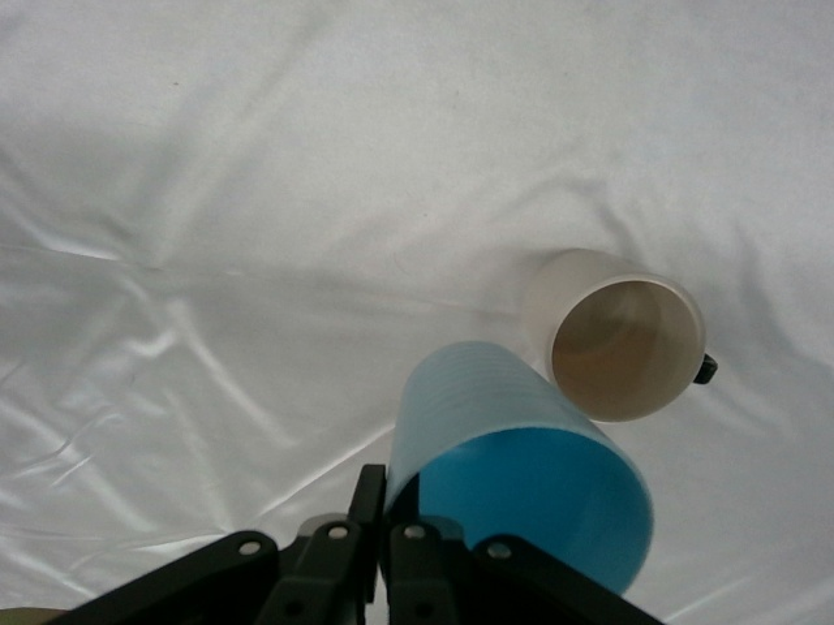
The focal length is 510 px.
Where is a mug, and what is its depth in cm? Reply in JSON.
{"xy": [626, 333], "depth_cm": 37.1}
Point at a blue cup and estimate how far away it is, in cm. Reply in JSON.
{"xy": [521, 468], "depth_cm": 22.0}
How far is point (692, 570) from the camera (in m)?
0.46
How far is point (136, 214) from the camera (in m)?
0.34
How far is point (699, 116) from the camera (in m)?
0.33
